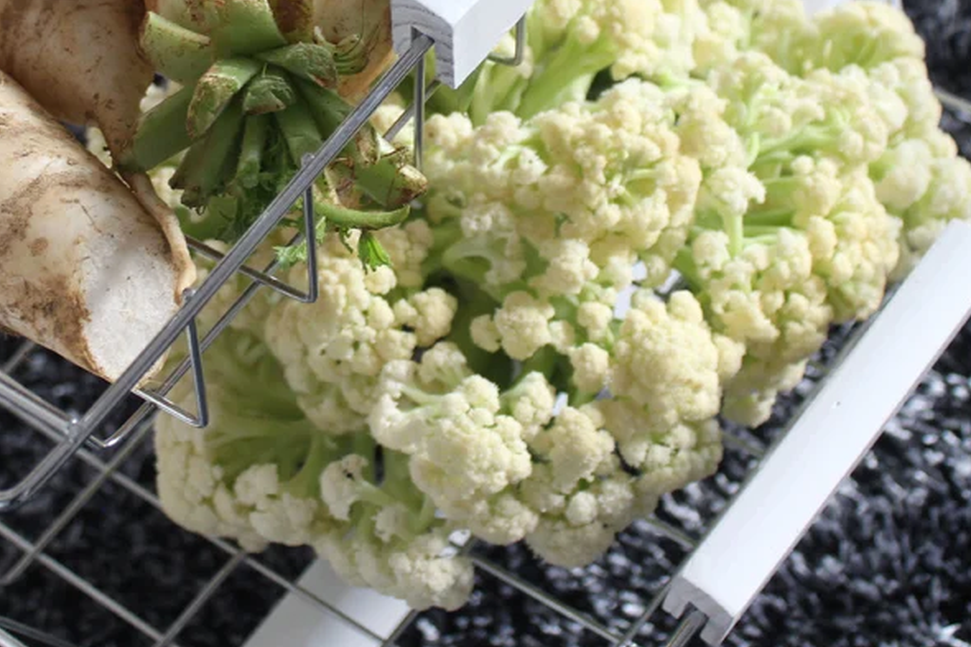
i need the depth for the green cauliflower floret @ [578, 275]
71.9 cm
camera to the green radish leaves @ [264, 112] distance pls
60.1 cm
